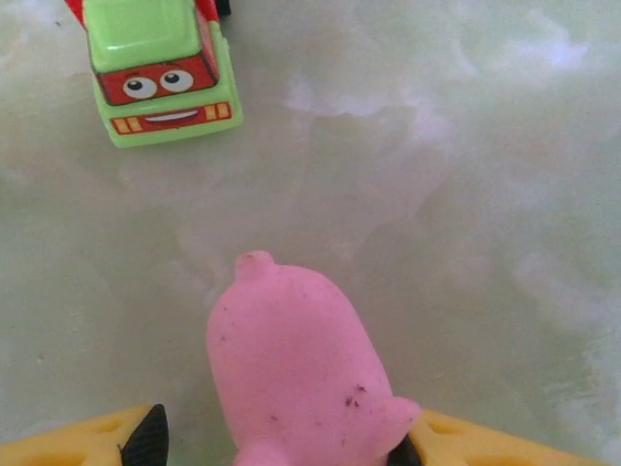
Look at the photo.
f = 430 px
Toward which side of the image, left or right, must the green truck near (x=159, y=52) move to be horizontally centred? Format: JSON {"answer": "right"}
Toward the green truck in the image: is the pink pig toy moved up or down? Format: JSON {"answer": "up"}
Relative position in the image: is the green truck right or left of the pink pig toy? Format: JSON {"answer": "left"}
